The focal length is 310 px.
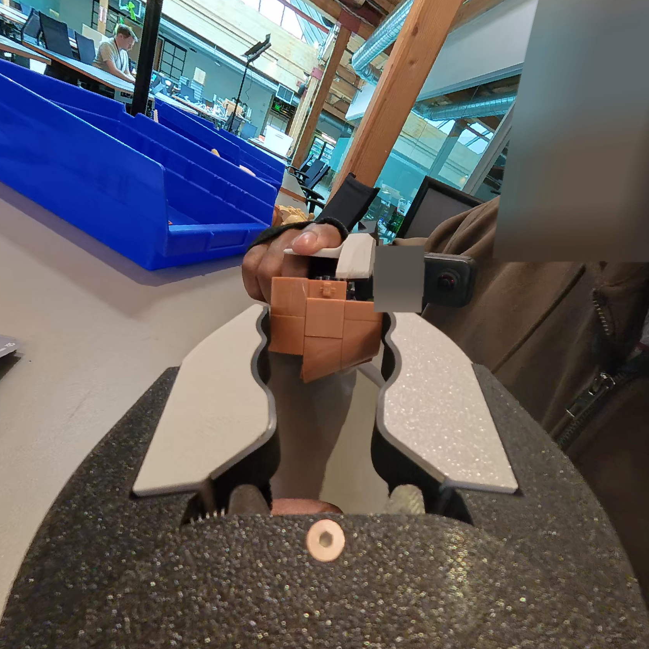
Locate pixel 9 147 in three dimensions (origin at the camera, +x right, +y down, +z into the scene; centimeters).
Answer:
(-30.9, -17.3, 31.2)

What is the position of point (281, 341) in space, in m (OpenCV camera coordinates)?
(-0.018, 0.008, 0.132)

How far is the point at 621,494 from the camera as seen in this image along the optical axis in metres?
0.178

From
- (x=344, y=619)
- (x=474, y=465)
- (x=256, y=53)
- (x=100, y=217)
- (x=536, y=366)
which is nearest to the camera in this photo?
(x=344, y=619)

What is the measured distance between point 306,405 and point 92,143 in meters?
0.290

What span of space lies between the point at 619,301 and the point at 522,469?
212 millimetres

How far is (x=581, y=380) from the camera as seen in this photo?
0.692 feet

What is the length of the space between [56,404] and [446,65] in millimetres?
5387

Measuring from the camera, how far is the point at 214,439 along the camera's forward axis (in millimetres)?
70

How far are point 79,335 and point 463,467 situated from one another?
0.242 metres

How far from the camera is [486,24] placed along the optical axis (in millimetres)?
3417

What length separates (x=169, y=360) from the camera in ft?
0.741

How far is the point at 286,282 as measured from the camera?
0.131 metres

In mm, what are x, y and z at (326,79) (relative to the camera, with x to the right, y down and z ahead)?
(27, -3883, 5012)

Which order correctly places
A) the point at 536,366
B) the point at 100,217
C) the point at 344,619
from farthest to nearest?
the point at 100,217 > the point at 536,366 > the point at 344,619

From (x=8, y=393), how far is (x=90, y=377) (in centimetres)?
3.5

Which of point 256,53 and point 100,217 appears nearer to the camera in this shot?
point 100,217

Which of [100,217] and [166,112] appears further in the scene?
[166,112]

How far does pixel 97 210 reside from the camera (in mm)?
304

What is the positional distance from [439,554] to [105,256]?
1.173 feet

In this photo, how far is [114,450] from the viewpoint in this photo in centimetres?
6.8

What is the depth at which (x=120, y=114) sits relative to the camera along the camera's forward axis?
0.474 metres
